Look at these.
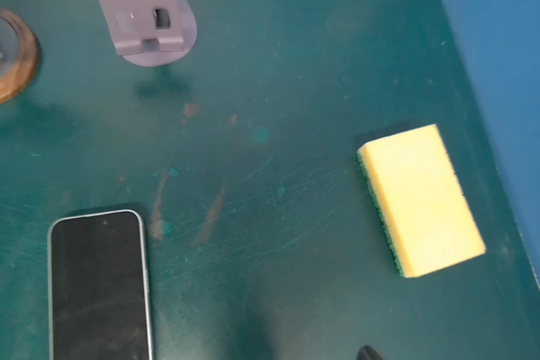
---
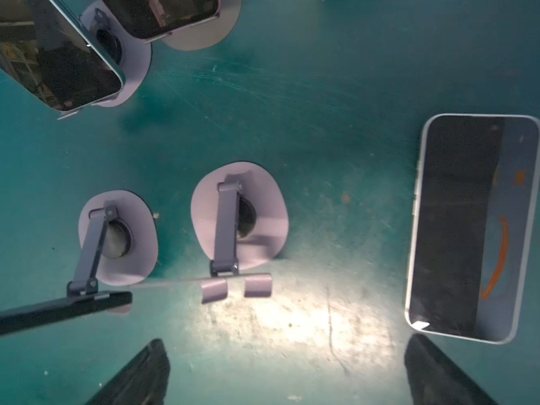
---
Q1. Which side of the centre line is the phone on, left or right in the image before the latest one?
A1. Left

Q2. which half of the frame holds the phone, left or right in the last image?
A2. Right

